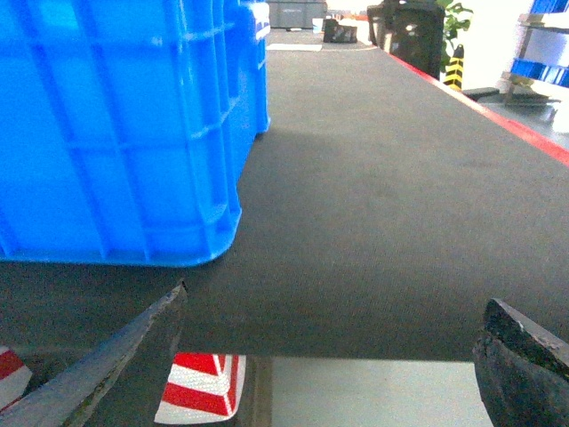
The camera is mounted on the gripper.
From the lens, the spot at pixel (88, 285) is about 22.4 cm away.
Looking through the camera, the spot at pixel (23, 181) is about 20.1 cm away.
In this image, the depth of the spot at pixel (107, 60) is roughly 16.7 cm.
